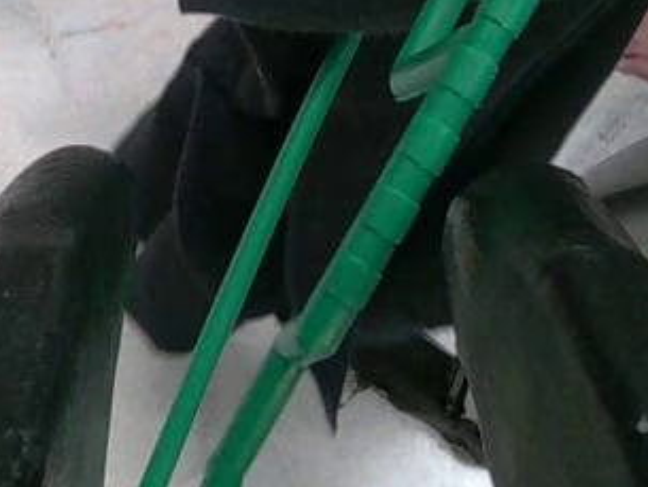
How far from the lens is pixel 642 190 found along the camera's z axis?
385 millimetres

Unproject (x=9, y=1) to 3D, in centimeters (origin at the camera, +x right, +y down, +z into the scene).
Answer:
(-30.7, -23.7, 79.4)

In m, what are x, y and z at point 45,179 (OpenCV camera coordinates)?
(-0.029, -0.007, 0.087)

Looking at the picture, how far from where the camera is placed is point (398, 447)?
76.6 centimetres

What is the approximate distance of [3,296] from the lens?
0.065 meters

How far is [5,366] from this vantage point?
2.34 inches

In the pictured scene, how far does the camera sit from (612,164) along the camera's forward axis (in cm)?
40.9

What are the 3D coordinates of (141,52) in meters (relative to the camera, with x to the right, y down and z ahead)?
(-0.178, -0.187, 0.812)

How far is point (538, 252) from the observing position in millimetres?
79

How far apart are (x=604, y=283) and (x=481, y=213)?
0.066 feet

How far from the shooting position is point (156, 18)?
0.826 metres

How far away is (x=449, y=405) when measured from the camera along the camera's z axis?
0.736m

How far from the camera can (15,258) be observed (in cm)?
6.9
